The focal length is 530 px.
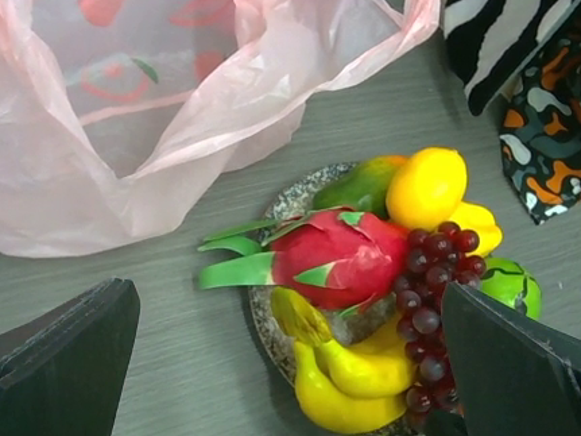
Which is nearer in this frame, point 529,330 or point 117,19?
point 529,330

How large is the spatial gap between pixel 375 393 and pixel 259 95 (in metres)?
0.25

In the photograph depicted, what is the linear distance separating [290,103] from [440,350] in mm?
224

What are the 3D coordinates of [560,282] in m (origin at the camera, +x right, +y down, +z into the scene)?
(0.314, 0.075, 0.607)

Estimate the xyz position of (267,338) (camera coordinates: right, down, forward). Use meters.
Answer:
(-0.020, 0.105, 0.465)

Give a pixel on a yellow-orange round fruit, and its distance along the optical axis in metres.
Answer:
(426, 186), 0.455 metres

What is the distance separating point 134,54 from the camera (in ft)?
1.79

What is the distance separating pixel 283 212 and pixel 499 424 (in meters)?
0.42

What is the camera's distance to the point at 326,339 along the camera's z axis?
0.40 m

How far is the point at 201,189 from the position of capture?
0.43 metres

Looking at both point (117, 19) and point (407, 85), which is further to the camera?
point (407, 85)

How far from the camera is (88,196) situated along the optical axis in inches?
12.28

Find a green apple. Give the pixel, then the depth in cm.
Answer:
(514,286), 47.2 cm

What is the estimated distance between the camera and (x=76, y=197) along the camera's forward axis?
1.041 ft

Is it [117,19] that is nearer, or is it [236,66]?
[236,66]

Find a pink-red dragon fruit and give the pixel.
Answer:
(333, 254)

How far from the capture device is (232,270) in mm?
458

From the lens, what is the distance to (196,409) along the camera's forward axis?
1.467 ft

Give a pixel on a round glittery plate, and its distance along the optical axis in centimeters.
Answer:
[263, 331], 46.6 centimeters

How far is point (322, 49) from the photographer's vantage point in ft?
1.43
